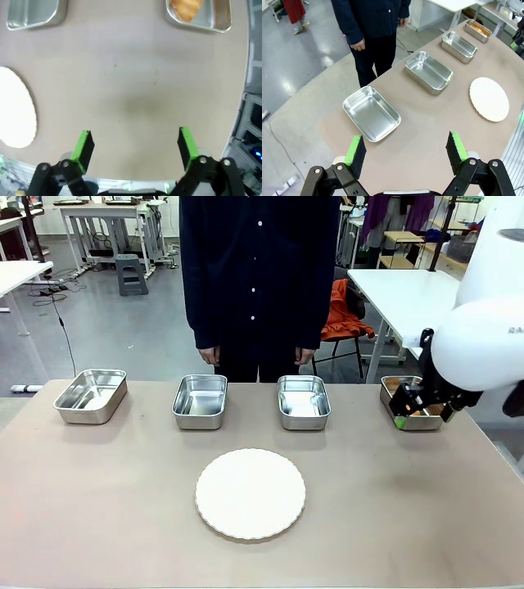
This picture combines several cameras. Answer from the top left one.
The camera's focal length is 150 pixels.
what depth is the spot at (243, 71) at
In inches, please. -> 9.6
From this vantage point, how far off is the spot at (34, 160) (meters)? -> 0.342
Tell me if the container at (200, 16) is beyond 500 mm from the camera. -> No.
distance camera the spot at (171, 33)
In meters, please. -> 0.249
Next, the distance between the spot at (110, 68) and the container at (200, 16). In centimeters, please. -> 21.0
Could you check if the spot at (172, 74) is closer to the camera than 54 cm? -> Yes.
